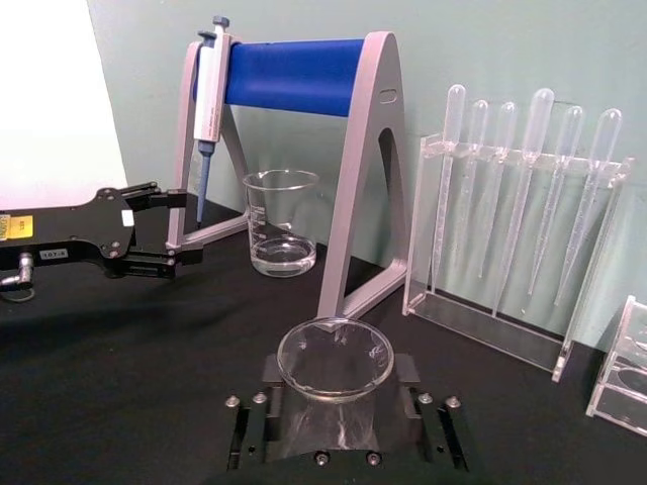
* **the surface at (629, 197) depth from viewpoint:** 0.324 m
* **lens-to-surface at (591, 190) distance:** 0.328 m
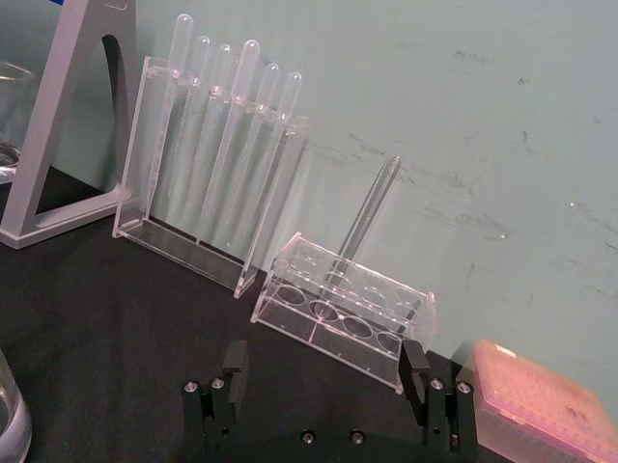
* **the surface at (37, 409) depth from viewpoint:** 0.223 m
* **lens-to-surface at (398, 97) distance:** 0.355 m
